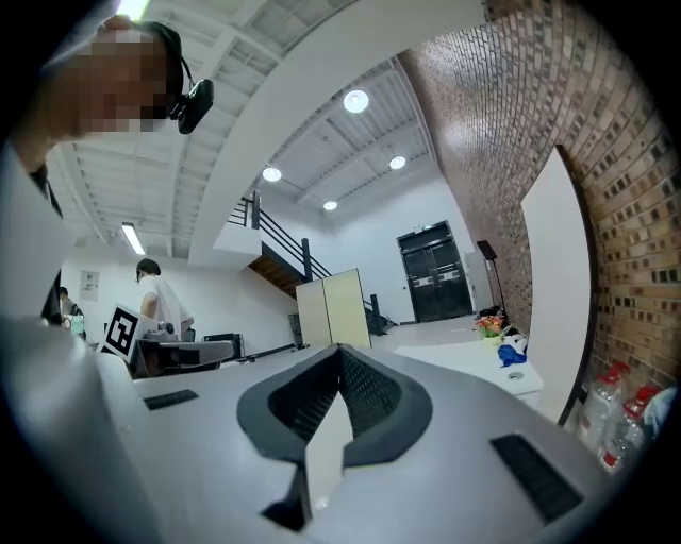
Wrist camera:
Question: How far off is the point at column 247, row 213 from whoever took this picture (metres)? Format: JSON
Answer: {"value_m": 3.38}

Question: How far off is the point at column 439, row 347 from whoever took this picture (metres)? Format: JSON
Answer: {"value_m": 0.93}

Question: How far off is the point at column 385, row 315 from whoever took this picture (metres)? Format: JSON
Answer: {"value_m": 5.76}

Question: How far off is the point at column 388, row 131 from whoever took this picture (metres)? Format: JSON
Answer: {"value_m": 4.08}

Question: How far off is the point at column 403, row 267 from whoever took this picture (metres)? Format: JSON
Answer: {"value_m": 5.57}

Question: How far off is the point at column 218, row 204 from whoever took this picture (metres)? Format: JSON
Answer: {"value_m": 1.67}

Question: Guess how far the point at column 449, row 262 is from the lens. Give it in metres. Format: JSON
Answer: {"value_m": 4.71}

